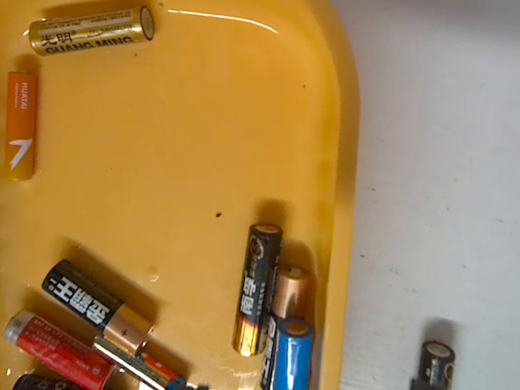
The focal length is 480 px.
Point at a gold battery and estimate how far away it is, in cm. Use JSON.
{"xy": [119, 25], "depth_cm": 18.9}
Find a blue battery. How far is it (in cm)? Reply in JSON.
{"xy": [296, 331], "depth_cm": 18.5}
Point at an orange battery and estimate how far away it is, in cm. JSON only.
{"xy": [19, 147], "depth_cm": 20.1}
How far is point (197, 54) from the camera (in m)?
0.199
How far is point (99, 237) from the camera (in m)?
0.209
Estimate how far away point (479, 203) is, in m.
0.198
